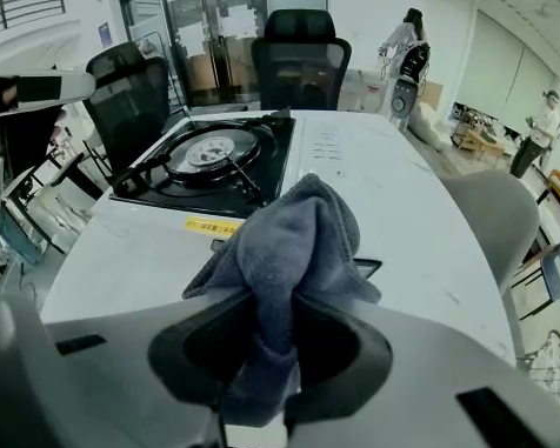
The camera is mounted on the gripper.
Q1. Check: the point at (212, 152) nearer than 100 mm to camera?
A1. No.

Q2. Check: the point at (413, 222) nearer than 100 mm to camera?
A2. No.

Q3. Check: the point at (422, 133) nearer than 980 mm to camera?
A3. No.

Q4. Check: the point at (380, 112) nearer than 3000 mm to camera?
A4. Yes.

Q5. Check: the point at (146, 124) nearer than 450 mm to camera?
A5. No.

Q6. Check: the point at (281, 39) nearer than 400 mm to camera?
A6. No.

